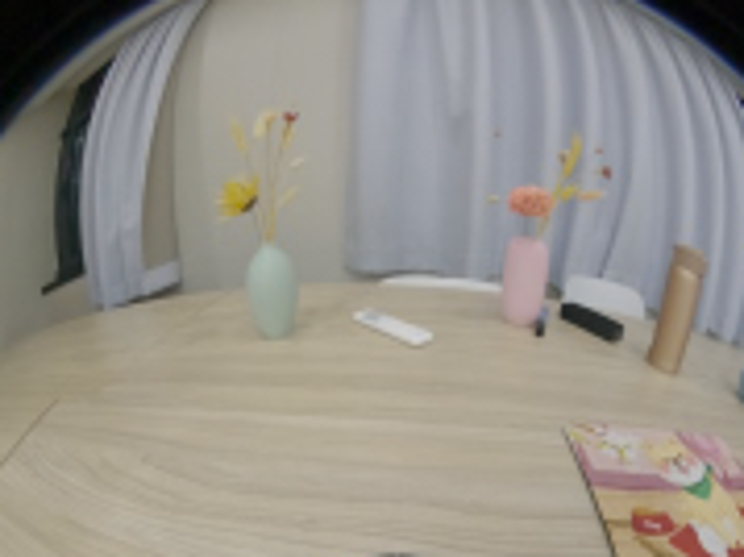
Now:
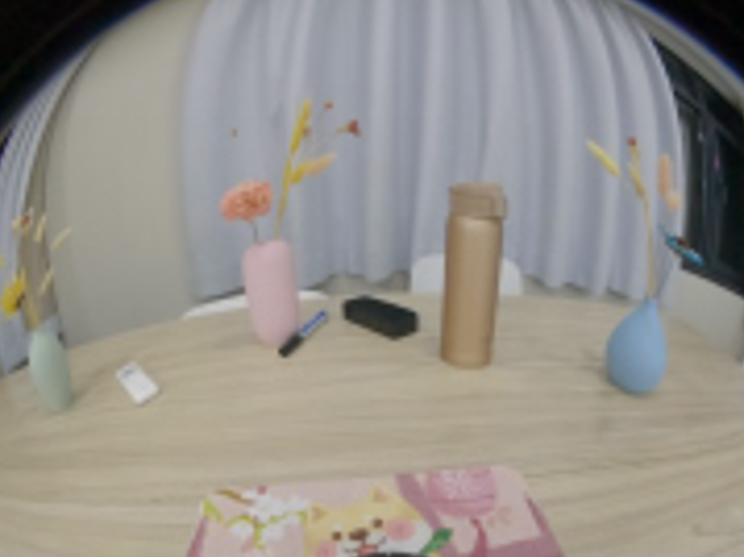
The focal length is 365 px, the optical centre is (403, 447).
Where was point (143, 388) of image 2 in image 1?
[413, 333]
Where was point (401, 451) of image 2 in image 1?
[666, 418]
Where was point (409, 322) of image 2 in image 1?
[618, 331]
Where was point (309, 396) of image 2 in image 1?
[585, 371]
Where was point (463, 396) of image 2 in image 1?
[676, 392]
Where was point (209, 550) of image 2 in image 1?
[596, 463]
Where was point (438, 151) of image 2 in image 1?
[592, 186]
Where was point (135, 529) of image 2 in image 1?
[507, 445]
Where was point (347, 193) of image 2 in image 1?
hidden
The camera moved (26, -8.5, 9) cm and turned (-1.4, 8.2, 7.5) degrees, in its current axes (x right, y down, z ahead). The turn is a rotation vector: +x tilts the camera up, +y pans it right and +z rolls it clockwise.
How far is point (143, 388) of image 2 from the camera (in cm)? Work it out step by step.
Same point in image 1: (413, 333)
Lens distortion: too large to triangulate
Depth ≈ 37.8 cm
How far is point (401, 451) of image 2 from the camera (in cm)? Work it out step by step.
Same point in image 1: (666, 418)
Lens distortion: too large to triangulate
Depth ≈ 30.8 cm
